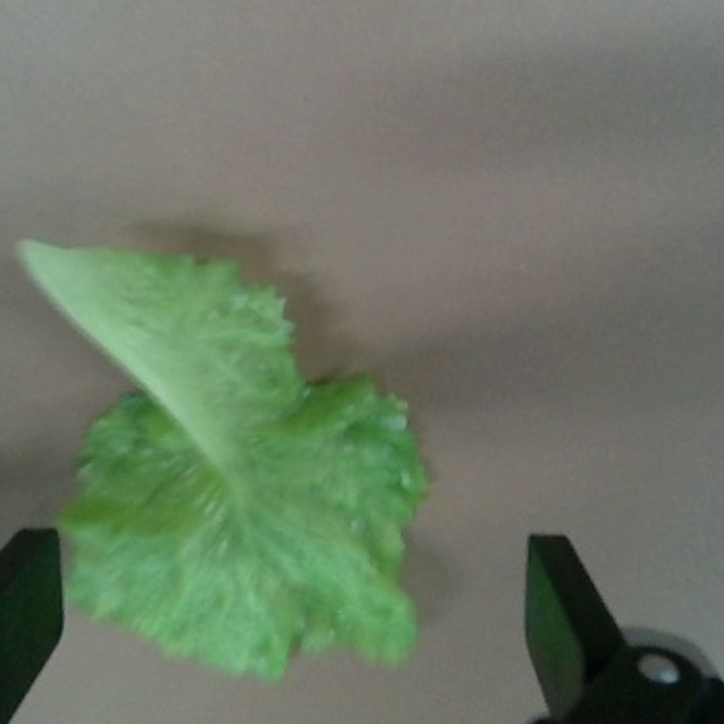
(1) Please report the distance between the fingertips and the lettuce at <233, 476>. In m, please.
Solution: 0.067 meters away.
